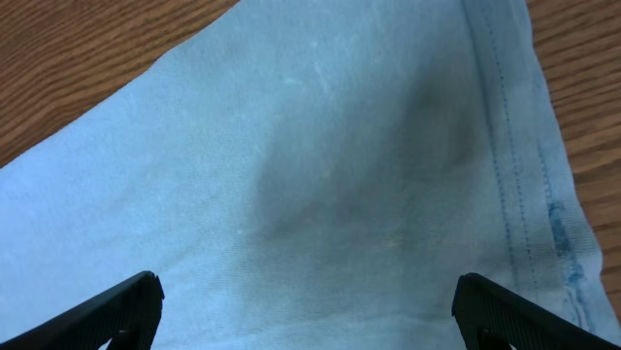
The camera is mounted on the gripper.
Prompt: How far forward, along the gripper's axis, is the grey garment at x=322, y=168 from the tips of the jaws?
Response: 0.062 m

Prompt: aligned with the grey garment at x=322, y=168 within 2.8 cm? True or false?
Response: True

